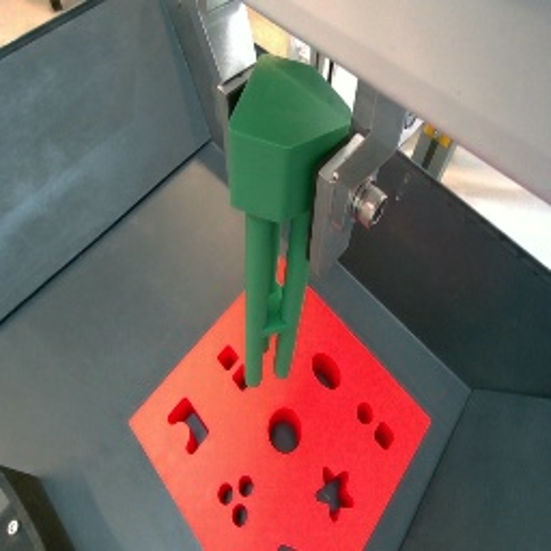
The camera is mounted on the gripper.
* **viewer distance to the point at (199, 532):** 31.5 centimeters.
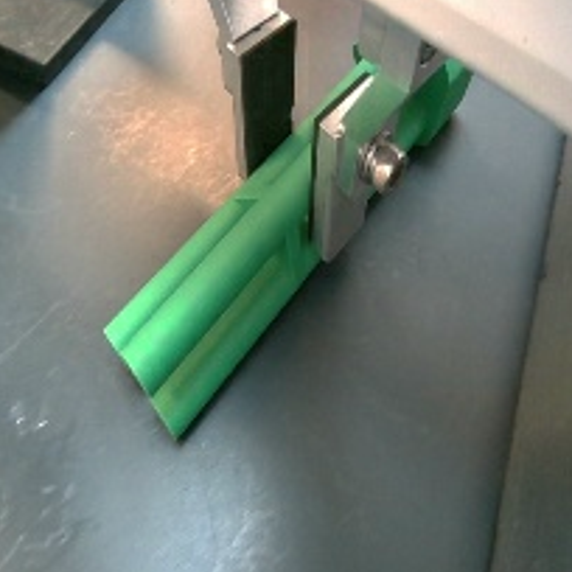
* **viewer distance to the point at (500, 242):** 15.8 centimeters.
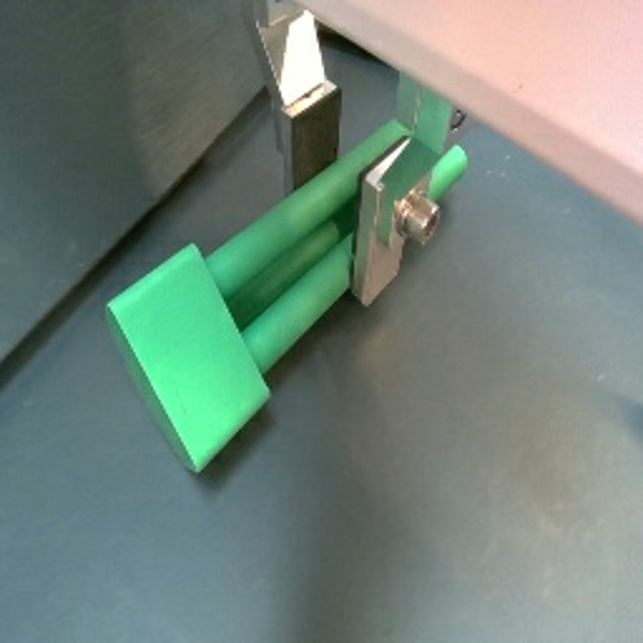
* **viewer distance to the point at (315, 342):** 14.5 centimeters.
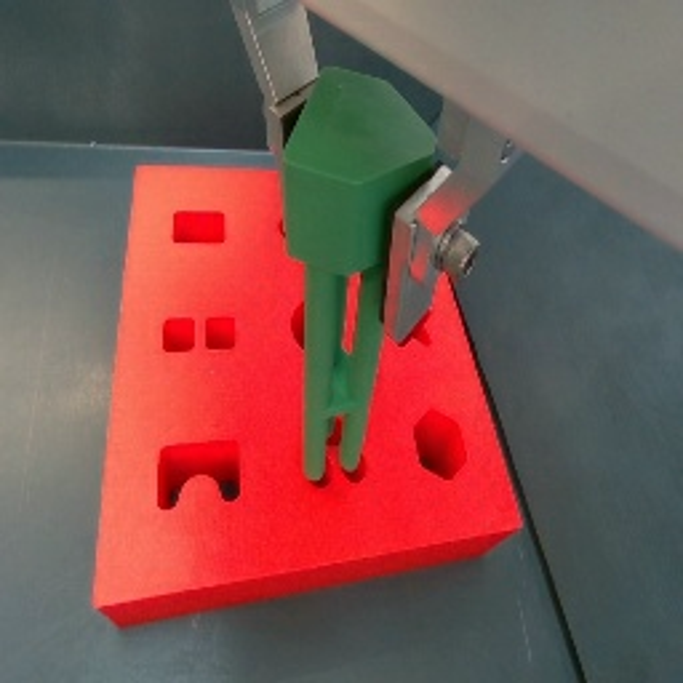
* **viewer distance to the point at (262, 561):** 20.8 centimeters.
